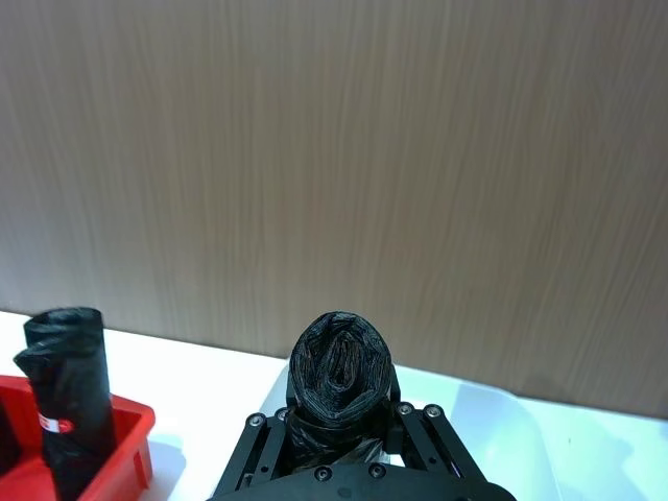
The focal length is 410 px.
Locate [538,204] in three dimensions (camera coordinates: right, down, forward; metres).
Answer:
(0.181, -0.041, 0.359)

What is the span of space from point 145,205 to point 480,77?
35.2cm

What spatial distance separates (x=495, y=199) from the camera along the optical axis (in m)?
0.366

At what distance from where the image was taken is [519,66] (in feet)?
1.024

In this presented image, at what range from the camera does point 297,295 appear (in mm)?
462

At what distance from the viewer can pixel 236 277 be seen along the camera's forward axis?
1.527 feet

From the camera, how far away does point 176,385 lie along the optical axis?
1.490 feet

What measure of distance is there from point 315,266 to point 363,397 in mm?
313

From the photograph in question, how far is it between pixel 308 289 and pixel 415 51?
0.844 feet

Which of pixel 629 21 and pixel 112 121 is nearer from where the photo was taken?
pixel 629 21

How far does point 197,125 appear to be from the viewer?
390mm

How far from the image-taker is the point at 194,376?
46.9cm

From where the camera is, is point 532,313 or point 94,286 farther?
point 94,286

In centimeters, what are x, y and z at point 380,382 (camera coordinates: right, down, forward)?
(1.6, 4.3, 13.3)

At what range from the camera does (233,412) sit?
1.386 ft

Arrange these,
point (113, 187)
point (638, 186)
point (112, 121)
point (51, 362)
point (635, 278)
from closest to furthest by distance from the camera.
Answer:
1. point (51, 362)
2. point (638, 186)
3. point (635, 278)
4. point (112, 121)
5. point (113, 187)

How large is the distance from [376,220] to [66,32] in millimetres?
336

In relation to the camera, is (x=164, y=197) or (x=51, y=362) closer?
(x=51, y=362)

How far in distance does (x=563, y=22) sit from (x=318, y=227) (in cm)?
25.9

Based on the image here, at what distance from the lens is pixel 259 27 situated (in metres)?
0.339

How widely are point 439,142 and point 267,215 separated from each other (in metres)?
0.182

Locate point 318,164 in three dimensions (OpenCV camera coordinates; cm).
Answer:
(-1.2, -8.1, 38.5)

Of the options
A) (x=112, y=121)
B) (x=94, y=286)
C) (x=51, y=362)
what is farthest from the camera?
(x=94, y=286)
